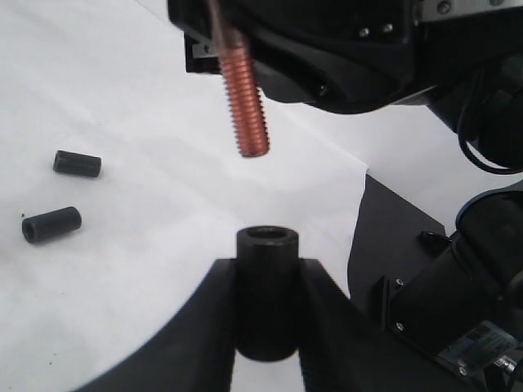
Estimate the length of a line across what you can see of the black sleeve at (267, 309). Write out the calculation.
Actual size ≈ 3.6 cm
Edge pixels: (267, 225), (267, 362)
Apparent size = 362 − 225 = 137 px
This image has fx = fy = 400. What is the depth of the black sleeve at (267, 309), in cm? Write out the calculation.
Distance from the camera = focal length × actual size ÷ apparent size = 400 × 3.6 ÷ 137 = 10.5 cm
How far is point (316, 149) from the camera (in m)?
0.643
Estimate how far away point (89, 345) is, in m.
0.236
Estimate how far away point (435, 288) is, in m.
0.370
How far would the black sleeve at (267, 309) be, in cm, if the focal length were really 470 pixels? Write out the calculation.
Distance from the camera = focal length × actual size ÷ apparent size = 470 × 3.6 ÷ 137 = 12.4 cm
